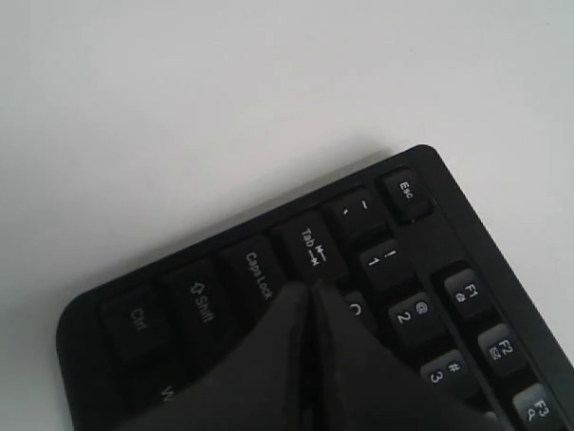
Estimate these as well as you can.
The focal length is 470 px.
In the pointing direction, the distance still to close between the jaws and the keyboard @ (x=393, y=233) is 1.7 inches.
Aligning the TCP with the keyboard @ (x=393, y=233) requires a shift to the right.
In tool coordinates, the vertical delta from the gripper's pointing axis to the keyboard @ (x=393, y=233) is 0.4 inches up.
